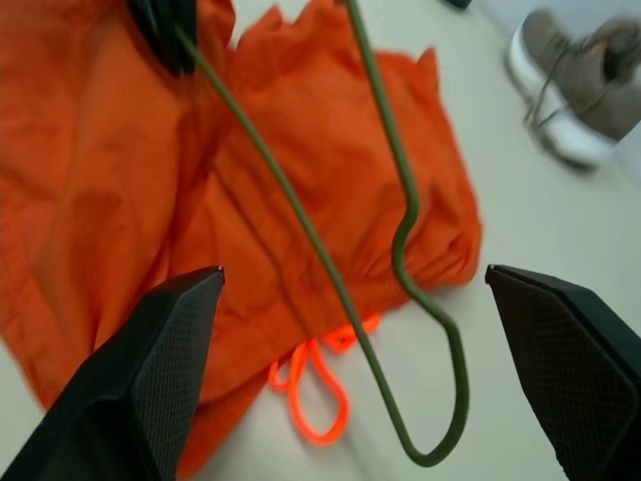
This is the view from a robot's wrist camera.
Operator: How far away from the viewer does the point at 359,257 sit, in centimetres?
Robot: 24.1 cm
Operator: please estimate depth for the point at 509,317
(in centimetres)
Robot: 9.3 cm
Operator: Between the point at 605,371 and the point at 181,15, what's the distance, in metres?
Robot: 0.231 m
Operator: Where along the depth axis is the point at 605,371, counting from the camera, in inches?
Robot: 2.4 in
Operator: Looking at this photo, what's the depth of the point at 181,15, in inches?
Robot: 8.1 in
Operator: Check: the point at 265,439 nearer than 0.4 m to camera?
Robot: Yes
